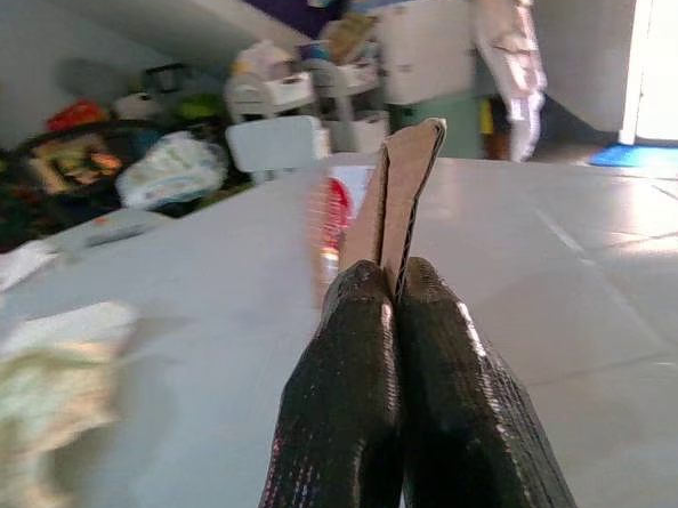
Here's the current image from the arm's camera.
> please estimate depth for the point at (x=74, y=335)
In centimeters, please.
30.9 centimeters
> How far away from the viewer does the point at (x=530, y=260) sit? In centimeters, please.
34.9 centimeters
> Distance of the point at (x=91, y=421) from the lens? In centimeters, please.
24.5 centimeters
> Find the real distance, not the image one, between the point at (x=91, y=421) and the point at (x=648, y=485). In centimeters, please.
26.0 centimeters
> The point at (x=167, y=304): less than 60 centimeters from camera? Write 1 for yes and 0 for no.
1
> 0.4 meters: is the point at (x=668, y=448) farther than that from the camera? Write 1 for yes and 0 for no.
0
